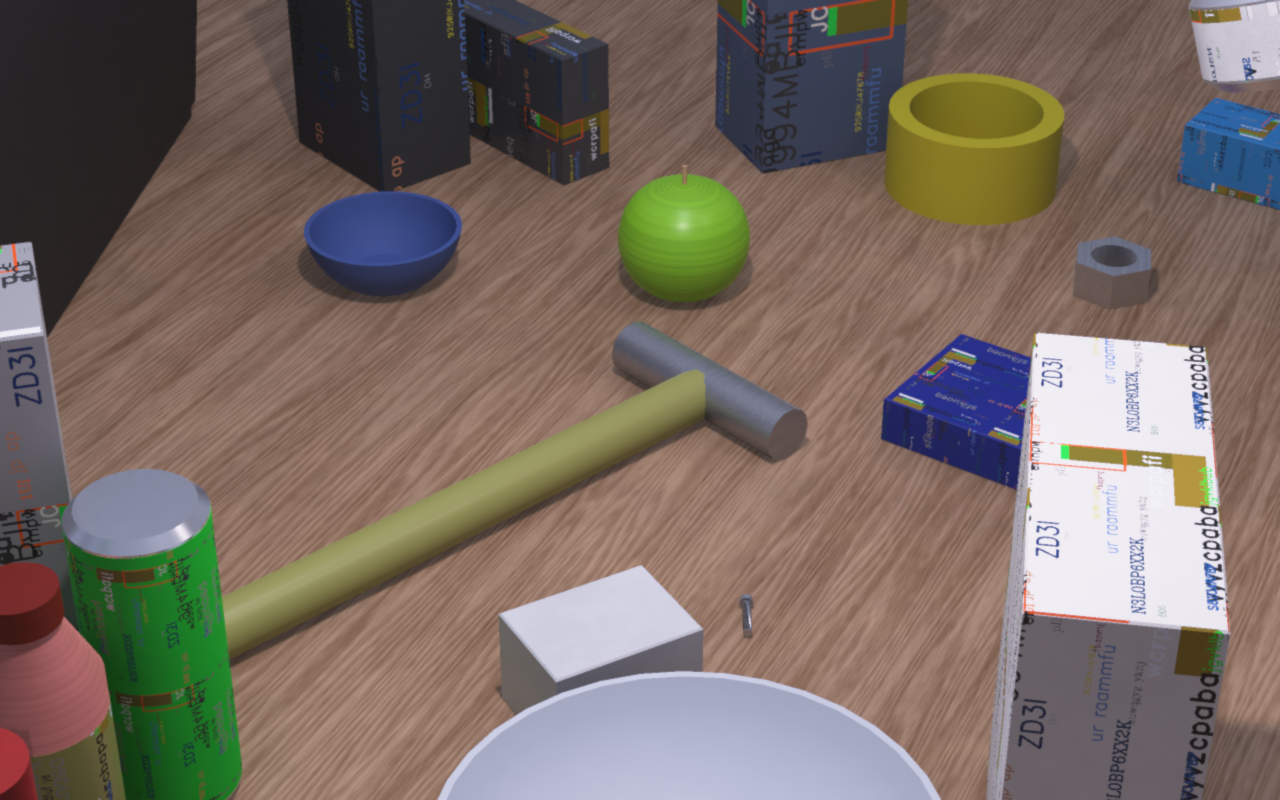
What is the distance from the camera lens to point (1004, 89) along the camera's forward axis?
1.340 meters

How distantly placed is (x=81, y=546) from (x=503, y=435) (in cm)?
32.8

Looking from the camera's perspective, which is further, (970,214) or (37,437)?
(970,214)

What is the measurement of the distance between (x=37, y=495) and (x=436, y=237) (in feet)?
1.409

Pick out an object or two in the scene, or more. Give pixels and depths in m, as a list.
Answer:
- box [537,89]: 1.321 m

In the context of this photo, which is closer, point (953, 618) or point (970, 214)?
point (953, 618)

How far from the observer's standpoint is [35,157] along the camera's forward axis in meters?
1.120

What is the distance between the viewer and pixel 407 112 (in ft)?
4.302

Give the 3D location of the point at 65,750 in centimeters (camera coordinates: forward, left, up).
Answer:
(80.2, 20.0, -12.2)

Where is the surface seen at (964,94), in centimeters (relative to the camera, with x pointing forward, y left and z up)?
(134.9, -19.0, 17.9)

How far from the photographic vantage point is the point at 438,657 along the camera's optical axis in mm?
970

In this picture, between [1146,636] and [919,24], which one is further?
[919,24]

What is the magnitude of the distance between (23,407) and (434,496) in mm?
236

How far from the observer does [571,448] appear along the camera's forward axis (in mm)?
1062

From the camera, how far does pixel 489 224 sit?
129.7 centimetres

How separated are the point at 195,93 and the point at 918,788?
0.760 metres

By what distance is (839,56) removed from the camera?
132.8 cm

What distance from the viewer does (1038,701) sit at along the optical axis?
0.695m
